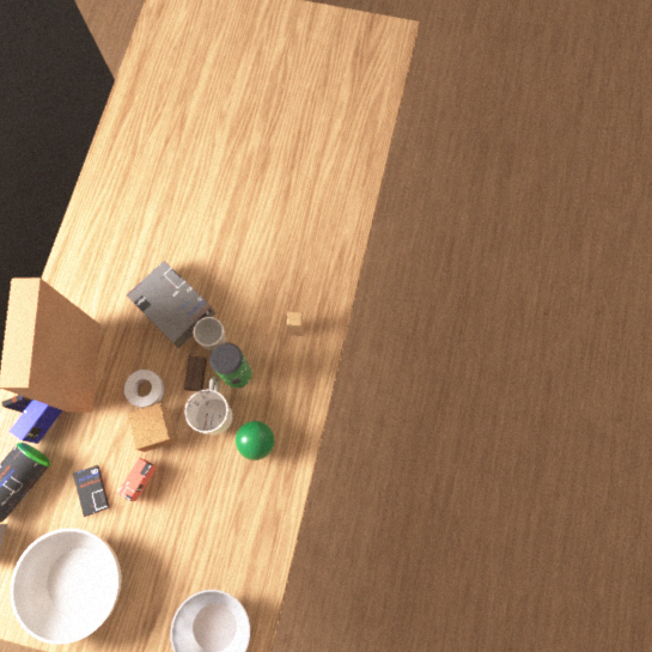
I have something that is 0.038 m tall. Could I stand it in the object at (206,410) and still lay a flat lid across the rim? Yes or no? yes
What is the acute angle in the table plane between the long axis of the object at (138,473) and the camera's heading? roughly 31 deg
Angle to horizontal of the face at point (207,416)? roughly 0 deg
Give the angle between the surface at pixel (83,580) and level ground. roughly 0 deg
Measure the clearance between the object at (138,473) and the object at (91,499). roughly 0.029 m
